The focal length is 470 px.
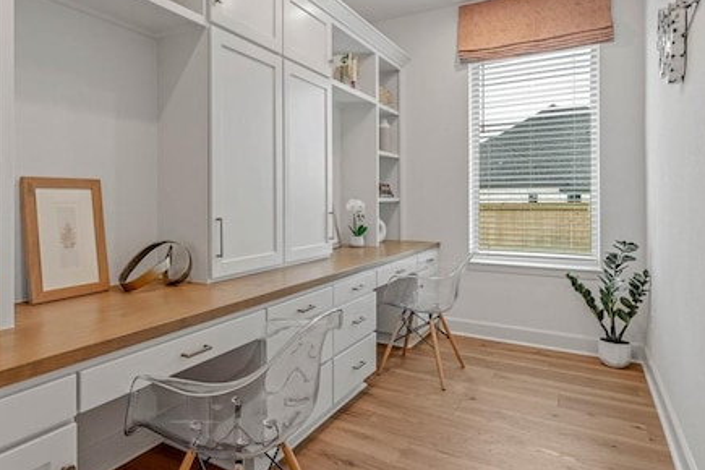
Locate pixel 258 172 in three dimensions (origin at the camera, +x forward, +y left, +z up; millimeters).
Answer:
(2271, 477, 314)

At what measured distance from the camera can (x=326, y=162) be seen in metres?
2.93

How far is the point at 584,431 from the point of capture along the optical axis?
2.51 metres

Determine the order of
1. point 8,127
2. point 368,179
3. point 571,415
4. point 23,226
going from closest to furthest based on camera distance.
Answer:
point 8,127
point 23,226
point 571,415
point 368,179

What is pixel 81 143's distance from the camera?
1742 mm

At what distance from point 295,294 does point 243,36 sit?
1232 millimetres

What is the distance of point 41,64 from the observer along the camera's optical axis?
1577 mm

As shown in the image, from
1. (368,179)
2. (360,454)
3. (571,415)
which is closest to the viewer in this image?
(360,454)

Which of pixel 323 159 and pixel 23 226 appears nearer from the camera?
pixel 23 226

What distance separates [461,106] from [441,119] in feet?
0.60

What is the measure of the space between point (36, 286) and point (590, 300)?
3361 millimetres

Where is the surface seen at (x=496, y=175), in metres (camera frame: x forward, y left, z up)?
(3.93, -1.14, 0.49)

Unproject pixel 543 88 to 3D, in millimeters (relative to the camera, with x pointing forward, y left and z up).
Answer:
(3741, -1448, 1141)

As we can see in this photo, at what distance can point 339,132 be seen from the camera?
12.3 feet

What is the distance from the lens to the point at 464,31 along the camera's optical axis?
3.84 metres

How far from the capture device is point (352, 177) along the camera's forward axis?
3719 mm

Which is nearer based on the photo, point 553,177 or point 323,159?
point 323,159

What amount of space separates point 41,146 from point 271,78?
3.78 ft

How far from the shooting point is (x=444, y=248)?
4109 mm

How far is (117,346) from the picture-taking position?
3.99 feet

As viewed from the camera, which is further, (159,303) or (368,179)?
(368,179)

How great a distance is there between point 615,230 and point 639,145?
617mm

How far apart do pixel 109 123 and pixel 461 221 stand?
2.92 meters
